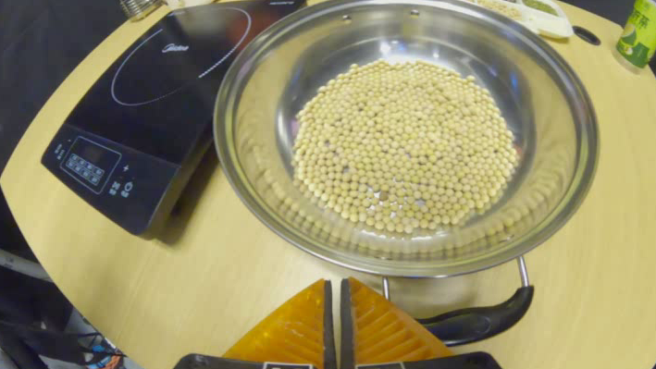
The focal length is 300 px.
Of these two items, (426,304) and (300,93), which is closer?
(426,304)

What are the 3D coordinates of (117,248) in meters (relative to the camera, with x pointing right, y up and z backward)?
(-0.207, -0.075, -0.233)

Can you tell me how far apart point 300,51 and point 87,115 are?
10.50 inches

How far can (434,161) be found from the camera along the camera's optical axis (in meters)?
0.216

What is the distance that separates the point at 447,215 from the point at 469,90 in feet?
0.449

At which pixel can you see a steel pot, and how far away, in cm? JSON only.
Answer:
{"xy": [403, 133], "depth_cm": 23.0}

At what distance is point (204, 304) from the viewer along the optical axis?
0.671 ft

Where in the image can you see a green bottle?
(642,27)

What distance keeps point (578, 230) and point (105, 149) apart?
1.429 feet

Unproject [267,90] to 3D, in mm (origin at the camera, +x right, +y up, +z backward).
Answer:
(-51, 90, -236)

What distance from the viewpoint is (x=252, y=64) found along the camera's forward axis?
225 mm

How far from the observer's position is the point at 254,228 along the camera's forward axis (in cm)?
23.1

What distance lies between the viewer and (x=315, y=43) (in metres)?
0.250

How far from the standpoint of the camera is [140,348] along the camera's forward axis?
7.29 inches

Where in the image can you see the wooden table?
(625,216)

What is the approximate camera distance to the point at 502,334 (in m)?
0.160

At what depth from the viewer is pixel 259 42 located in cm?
22.7

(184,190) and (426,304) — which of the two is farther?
(184,190)

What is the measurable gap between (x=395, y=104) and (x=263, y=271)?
0.189m

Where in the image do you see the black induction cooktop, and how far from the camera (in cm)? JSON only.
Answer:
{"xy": [154, 96], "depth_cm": 25.5}
